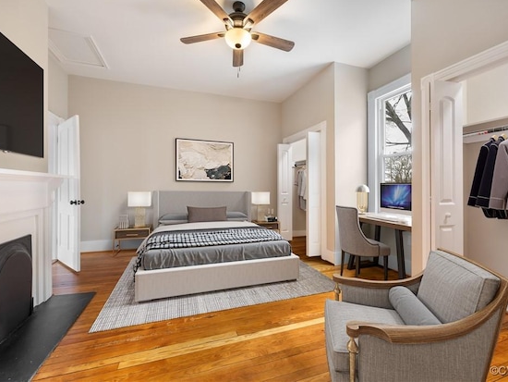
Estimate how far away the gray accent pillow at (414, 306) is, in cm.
126.4
